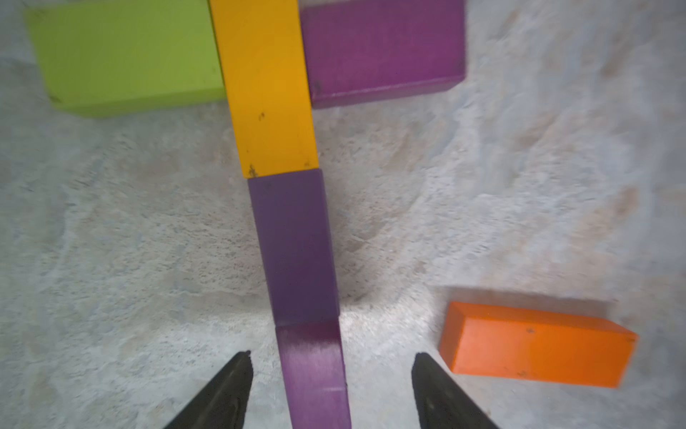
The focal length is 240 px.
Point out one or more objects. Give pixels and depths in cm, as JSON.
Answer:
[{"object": "crossbar purple block", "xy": [382, 48], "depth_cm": 8.4}, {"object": "lime block", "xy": [126, 55], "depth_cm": 8.1}, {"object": "dark violet block", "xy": [293, 245], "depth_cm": 9.6}, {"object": "amber block", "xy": [267, 85], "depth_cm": 8.4}]

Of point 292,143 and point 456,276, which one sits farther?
point 456,276

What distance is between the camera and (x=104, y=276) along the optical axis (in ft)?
0.357

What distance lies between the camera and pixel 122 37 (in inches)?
3.15

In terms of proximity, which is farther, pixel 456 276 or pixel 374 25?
pixel 456 276

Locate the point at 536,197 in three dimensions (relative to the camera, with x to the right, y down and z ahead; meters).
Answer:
(0.093, -0.012, 0.110)

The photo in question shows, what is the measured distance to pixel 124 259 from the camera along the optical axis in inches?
4.24

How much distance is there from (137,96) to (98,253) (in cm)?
6.9

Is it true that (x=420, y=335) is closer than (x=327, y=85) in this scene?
No

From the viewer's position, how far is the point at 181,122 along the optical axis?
98 mm

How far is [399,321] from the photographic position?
11.9 centimetres

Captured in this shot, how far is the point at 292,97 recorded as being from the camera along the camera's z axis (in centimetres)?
8.5

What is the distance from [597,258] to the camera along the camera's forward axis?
0.386 ft

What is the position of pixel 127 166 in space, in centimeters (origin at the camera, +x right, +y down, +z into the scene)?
(-8.6, -2.3, 10.0)

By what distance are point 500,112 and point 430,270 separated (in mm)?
72

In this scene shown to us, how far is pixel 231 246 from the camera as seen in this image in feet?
0.356

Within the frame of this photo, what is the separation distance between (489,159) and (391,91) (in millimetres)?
54

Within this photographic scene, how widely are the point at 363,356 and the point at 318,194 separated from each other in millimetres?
82
